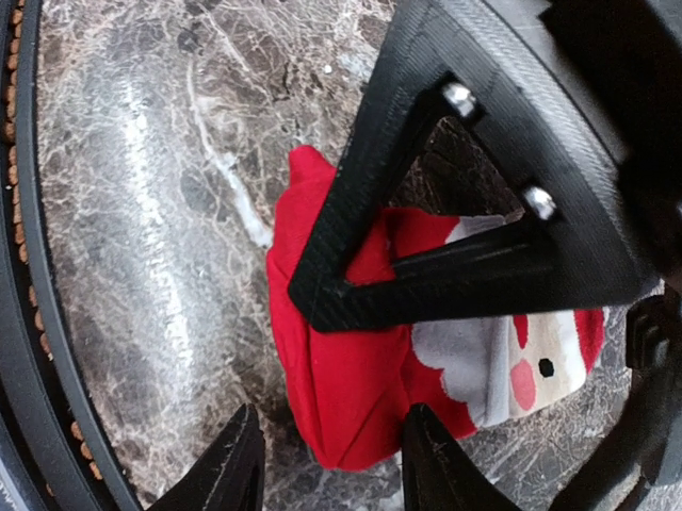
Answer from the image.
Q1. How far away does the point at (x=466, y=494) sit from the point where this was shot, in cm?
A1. I'd say 6.0 cm.

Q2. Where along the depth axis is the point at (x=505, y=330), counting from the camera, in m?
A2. 0.113 m or so.

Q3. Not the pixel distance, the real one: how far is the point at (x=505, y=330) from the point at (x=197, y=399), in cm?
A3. About 10.4 cm.

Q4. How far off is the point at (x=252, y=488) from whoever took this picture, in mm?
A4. About 86 mm.

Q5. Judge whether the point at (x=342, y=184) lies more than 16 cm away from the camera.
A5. No

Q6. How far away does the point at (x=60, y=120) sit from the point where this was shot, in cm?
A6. Its depth is about 9.7 cm.

